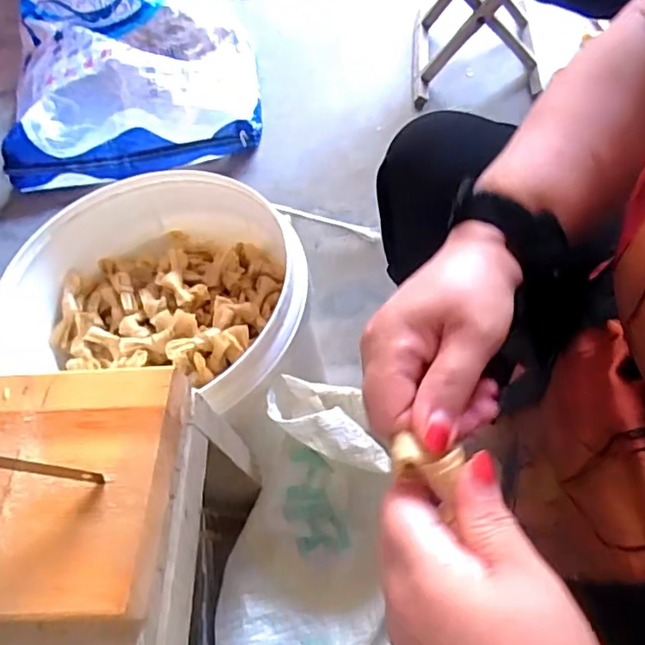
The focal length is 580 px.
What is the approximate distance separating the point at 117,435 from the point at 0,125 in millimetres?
1206

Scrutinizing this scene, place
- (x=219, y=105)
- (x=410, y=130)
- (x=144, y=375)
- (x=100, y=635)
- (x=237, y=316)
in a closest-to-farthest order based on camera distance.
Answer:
(x=100, y=635), (x=144, y=375), (x=410, y=130), (x=237, y=316), (x=219, y=105)

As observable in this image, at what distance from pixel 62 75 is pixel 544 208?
111.6 centimetres

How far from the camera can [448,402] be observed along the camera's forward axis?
0.815 feet

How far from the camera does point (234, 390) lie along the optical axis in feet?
1.730

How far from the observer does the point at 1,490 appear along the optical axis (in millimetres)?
365

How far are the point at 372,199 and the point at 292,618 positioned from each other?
27.32 inches

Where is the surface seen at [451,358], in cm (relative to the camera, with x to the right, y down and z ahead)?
(5.9, 1.6, 25.5)

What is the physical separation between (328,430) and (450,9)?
1.036m

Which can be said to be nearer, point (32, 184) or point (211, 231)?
point (211, 231)

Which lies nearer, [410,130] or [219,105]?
[410,130]

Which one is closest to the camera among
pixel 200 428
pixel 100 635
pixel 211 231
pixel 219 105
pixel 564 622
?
pixel 564 622

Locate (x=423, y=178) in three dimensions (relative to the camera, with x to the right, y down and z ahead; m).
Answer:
(0.096, -0.134, 0.517)

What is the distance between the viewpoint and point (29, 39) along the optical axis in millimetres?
1341

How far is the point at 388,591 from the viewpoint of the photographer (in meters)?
0.231

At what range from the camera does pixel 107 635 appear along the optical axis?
13.50 inches

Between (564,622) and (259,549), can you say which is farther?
(259,549)

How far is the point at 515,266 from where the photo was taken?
0.938 ft

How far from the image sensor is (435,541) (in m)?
0.226

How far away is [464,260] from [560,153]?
0.091 meters

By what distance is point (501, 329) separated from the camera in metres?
0.260

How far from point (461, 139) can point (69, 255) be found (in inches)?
18.72

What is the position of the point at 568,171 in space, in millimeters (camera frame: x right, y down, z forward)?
(139, -84, 301)
